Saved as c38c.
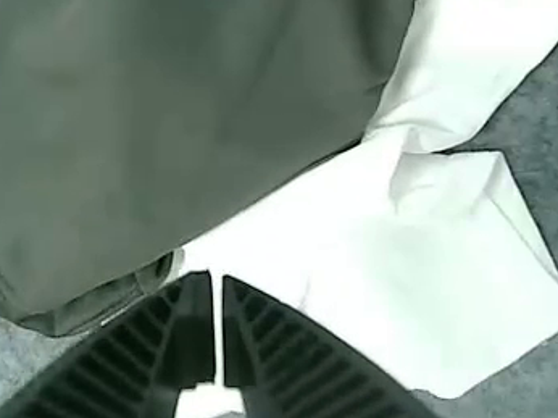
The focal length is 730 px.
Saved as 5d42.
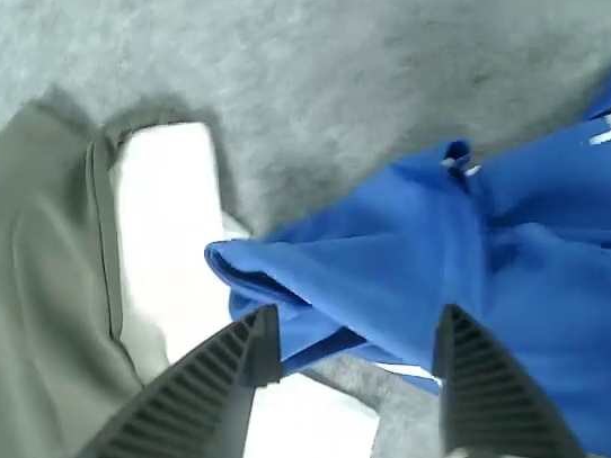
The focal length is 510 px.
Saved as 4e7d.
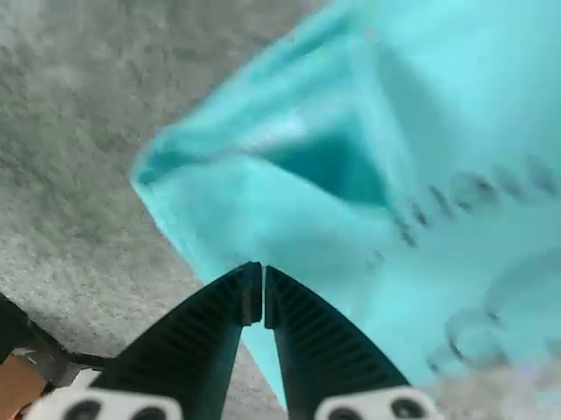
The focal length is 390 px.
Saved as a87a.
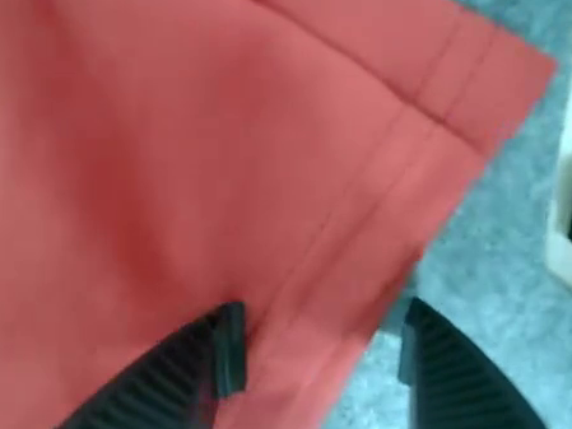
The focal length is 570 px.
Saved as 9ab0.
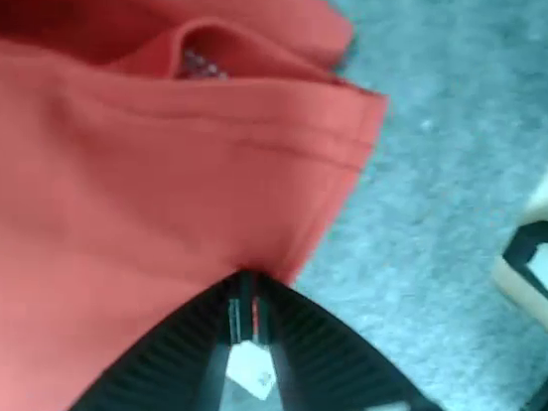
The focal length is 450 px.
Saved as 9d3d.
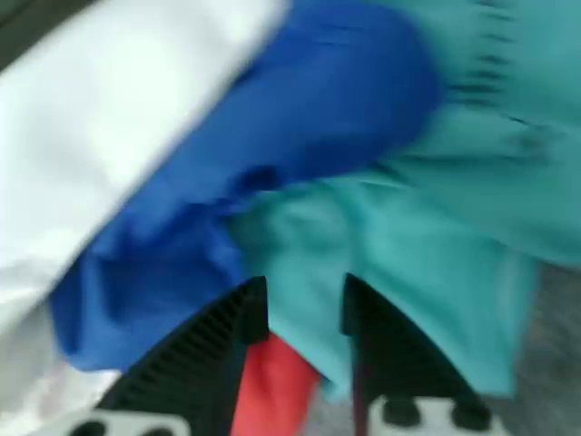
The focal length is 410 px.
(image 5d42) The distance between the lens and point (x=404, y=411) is 0.252 m.
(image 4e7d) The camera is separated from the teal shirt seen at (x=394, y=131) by 0.137 m.
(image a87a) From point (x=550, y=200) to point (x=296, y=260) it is 0.054 m.
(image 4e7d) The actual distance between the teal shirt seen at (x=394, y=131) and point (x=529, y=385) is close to 0.175 m.
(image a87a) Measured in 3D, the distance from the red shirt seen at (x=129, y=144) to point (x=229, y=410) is 0.063 m.
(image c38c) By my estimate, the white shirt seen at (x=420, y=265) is 0.271 m from the camera.
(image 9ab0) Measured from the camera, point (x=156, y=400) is 0.084 m away.
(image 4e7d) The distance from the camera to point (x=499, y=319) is 0.190 m.
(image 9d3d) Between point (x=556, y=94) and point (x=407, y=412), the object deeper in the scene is point (x=556, y=94).
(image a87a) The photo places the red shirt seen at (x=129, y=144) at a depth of 0.111 m.
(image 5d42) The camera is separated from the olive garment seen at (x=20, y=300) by 0.229 m.
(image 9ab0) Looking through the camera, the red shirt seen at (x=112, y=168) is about 0.123 m away.
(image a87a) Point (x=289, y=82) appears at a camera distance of 0.104 m.
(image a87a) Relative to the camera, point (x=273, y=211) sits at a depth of 0.115 m.
